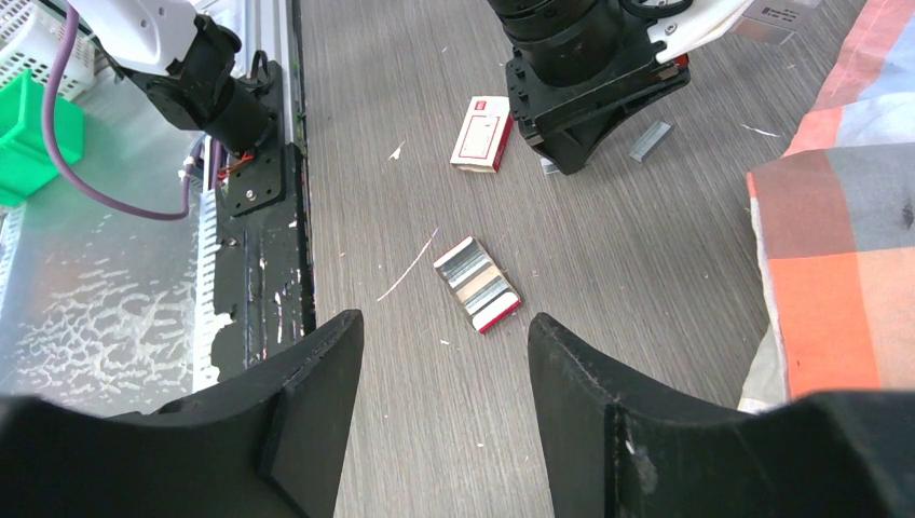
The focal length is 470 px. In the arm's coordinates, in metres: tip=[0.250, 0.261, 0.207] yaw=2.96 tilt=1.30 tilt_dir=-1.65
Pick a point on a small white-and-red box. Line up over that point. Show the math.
Small white-and-red box: pixel (475, 157)
Going straight down, the gripper lands at: (541, 398)
Offset right in the image: about -0.037 m
Offset up in the image: about 0.197 m
Image right, in the arm's axes = (cos(yaw), sin(yaw)) = (cos(2.96), sin(2.96)) = (-0.984, 0.181)
Image up, in the arm's axes = (-sin(yaw), cos(yaw)) = (-0.181, -0.984)
Move = offset right * image right + offset up * image up = -0.037 * (-0.984, 0.181) + 0.197 * (-0.181, -0.984) = (0.001, -0.201) m
New position = tip + move = (0.250, 0.261) + (0.001, -0.201) = (0.251, 0.060) m
Distance to move = sqrt(0.001^2 + (-0.201)^2) = 0.201 m
Lined up before moving (within 0.02 m)? 0.201 >= 0.02, so no
